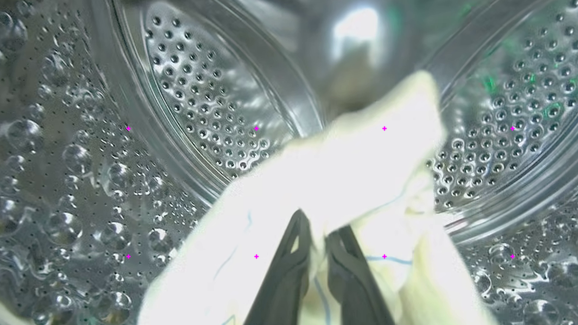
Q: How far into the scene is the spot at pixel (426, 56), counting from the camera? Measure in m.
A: 0.270 metres
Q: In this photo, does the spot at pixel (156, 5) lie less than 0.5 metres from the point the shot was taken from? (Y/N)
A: Y
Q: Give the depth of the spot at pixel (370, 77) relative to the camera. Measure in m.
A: 0.282 metres
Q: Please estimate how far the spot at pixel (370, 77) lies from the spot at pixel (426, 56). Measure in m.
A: 0.056 metres
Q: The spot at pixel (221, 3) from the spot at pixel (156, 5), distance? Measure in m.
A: 0.060 metres
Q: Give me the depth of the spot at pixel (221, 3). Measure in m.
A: 0.267 metres
